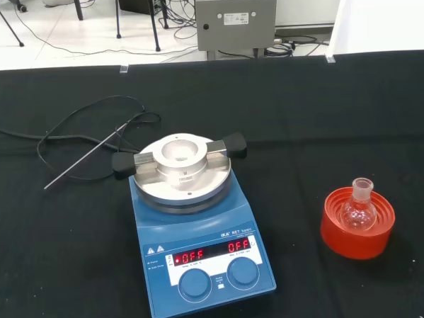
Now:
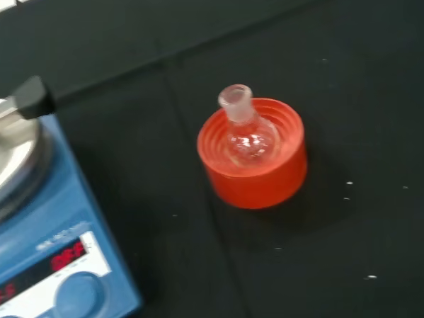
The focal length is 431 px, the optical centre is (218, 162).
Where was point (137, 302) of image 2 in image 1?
[276, 287]
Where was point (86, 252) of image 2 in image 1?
[249, 247]
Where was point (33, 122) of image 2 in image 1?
[226, 159]
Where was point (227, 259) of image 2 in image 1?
[327, 281]
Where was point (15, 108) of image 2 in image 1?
[225, 149]
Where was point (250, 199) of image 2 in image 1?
[349, 250]
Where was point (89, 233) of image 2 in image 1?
[252, 236]
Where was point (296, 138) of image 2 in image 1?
[389, 223]
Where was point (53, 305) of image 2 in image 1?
[226, 271]
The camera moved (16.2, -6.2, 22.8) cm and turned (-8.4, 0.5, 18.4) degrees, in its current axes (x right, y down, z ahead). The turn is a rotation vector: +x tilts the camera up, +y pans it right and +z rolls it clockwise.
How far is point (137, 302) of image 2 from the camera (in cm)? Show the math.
Match in image 1: (276, 287)
Lens distortion: small
Corrected for the turn = (276, 287) rotated by (8.4, -0.5, -18.4) degrees = (296, 199)
Shift in x = 296 - 137 = 159 px
Pixels from centre = 296 - 218 = 78 px
Depth = (focal length * move right - pixels from centre * move ahead) / shift = (431 * 16.2 - 78 * 22.8) / 159 = (6982.2 - 1778.4) / 159 = 5203.8 / 159 = 32.7 cm
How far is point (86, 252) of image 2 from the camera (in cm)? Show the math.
Match in image 1: (249, 247)
Lens distortion: small
Corrected for the turn = (249, 247) rotated by (8.4, -0.5, -18.4) degrees = (260, 171)
Shift in x = 260 - 86 = 174 px
Pixels from centre = 260 - 218 = 42 px
Depth = (focal length * move right - pixels from centre * move ahead) / shift = (431 * 16.2 - 42 * 22.8) / 174 = (6982.2 - 957.6) / 174 = 6024.6 / 174 = 34.6 cm
